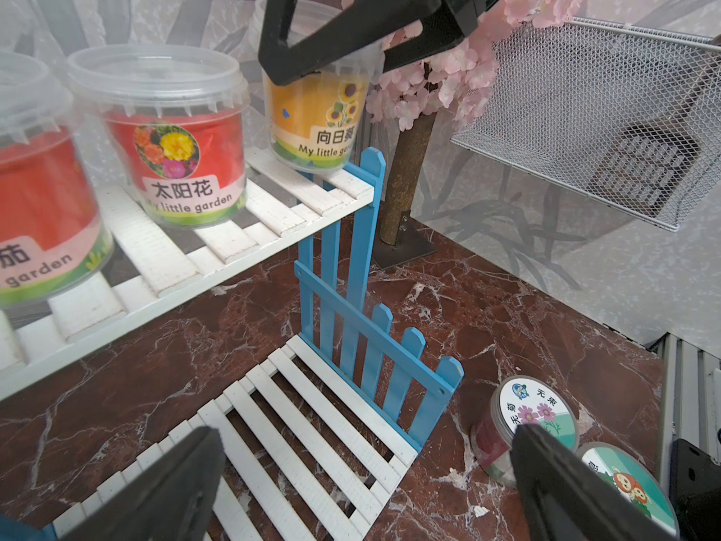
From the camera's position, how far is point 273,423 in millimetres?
362

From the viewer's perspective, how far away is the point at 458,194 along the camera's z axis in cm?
69.6

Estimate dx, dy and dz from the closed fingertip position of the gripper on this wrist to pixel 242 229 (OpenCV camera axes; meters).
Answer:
(-0.067, -0.071, 0.074)

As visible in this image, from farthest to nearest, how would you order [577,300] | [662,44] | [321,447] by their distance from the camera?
[577,300] > [662,44] > [321,447]

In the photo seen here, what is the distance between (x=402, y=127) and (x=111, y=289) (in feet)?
1.321

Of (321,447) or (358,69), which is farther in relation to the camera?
(321,447)

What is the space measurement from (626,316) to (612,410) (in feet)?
0.774

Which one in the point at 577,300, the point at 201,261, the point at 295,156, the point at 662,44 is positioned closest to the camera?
the point at 201,261

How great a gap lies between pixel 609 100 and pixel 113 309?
0.595m

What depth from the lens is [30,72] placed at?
106mm

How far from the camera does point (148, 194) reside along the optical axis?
0.149 m

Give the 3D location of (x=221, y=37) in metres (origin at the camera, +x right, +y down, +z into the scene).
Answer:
(-0.213, -0.335, 0.467)

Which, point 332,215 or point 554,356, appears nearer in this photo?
point 332,215

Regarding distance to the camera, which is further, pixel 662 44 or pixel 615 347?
pixel 615 347

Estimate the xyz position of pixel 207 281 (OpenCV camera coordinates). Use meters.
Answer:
(-0.073, 0.005, 0.147)

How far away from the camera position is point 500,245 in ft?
2.216

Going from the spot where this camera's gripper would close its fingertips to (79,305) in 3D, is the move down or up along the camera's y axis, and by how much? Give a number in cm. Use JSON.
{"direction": "up", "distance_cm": 3.7}

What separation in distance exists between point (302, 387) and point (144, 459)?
166 mm

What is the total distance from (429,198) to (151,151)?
680mm

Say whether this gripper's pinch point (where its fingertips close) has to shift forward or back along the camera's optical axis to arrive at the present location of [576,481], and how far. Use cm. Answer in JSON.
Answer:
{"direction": "back", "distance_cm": 2.8}

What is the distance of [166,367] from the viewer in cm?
40.1

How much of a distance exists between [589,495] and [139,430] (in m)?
0.427

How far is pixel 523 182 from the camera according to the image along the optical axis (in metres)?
0.594

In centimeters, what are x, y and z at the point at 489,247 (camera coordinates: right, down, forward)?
(29.9, -4.9, 69.6)

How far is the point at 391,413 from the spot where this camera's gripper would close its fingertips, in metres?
0.284

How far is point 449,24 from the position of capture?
0.170 m

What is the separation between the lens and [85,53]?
0.129m
